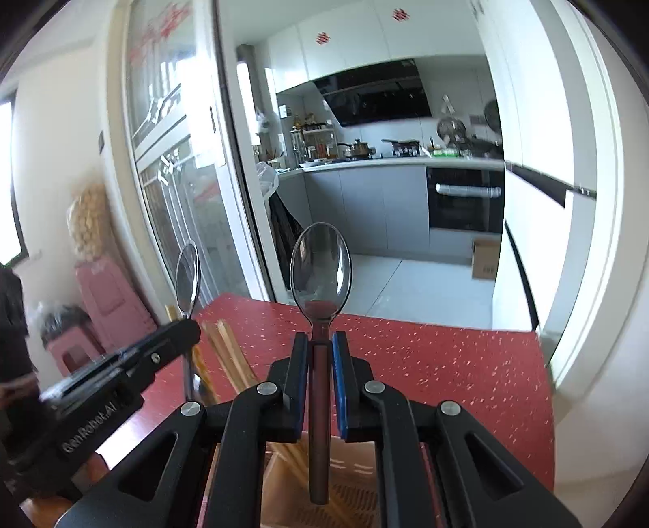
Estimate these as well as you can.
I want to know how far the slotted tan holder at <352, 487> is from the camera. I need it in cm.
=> 18.3 centimetres
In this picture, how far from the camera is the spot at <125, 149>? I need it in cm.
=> 72.0 centimetres
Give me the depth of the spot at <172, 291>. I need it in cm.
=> 102.3 centimetres
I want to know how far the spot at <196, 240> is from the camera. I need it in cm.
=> 72.3 centimetres
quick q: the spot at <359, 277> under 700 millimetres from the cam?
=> no
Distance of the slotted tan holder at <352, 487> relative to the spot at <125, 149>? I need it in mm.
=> 1268 millimetres
